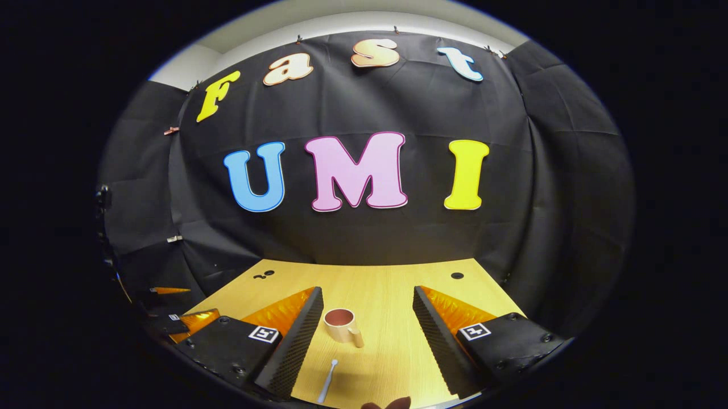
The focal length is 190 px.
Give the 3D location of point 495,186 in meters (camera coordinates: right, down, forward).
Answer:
(0.537, -0.106, 0.599)

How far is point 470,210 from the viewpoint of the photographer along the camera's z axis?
63.7 centimetres

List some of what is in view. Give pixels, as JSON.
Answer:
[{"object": "slim white toothbrush", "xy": [327, 382]}]

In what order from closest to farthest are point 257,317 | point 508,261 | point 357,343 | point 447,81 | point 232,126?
point 257,317 < point 357,343 < point 447,81 < point 232,126 < point 508,261

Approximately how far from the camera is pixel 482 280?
553 mm

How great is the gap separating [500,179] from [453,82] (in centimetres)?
48.6

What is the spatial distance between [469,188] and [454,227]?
186 mm

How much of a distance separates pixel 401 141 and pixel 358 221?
35.8 cm

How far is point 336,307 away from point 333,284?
131 millimetres

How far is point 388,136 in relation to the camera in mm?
571

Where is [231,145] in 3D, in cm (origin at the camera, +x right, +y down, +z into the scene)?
(-54.6, -30.1, 57.4)

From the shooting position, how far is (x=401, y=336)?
36.5 centimetres

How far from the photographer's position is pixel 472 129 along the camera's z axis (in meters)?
0.541

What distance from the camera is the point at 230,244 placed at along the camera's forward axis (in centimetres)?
72.8

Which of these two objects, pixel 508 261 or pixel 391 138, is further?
pixel 508 261

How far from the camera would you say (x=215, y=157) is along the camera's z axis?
582 mm

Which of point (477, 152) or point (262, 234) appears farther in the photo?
point (262, 234)

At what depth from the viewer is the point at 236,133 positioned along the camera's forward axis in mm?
558
